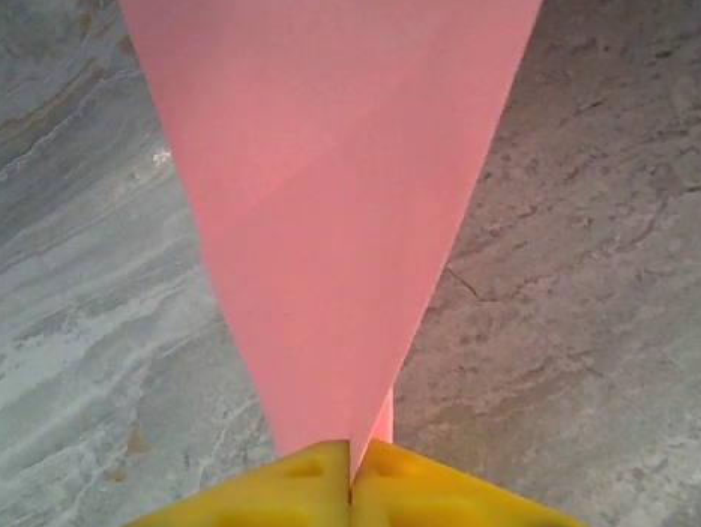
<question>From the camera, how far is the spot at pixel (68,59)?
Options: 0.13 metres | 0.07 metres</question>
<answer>0.13 metres</answer>
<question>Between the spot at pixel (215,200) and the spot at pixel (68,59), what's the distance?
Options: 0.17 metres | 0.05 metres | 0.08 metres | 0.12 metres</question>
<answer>0.05 metres</answer>
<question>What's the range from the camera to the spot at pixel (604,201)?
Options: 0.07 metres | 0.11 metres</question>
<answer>0.11 metres</answer>
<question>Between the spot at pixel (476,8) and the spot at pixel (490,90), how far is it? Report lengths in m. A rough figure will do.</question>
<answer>0.02 metres</answer>
